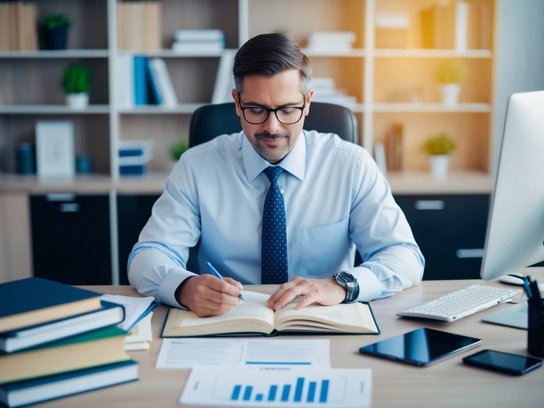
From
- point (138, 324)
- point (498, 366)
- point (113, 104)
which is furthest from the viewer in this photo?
point (113, 104)

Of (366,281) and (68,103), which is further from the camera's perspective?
(68,103)

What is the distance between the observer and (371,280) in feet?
4.44

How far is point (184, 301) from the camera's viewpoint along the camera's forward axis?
4.18 feet

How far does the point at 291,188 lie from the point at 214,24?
6.38 ft

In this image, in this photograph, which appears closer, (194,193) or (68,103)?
(194,193)

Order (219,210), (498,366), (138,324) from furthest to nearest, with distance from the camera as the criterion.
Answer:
(219,210) > (138,324) > (498,366)

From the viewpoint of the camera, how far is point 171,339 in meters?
1.14

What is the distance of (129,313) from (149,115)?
2.44 metres

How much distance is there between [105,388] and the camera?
3.14 feet

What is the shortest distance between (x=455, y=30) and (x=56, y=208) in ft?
7.42

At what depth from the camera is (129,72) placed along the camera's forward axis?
3.20 m

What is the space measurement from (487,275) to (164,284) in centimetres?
66

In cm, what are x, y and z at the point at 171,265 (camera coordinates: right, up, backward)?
(-24, -15, -147)

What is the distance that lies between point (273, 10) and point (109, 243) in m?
1.55

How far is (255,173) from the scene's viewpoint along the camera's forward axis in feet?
5.63

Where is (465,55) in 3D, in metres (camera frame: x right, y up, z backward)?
(1.02, 0.78, -3.24)

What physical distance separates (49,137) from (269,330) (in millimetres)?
2490

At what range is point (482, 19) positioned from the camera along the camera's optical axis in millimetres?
3270

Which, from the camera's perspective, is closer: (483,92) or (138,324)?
(138,324)

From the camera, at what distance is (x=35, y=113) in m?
3.36

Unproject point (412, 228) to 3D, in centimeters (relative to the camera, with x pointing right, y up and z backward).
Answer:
(69, -12, -303)

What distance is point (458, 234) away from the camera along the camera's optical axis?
3077 millimetres
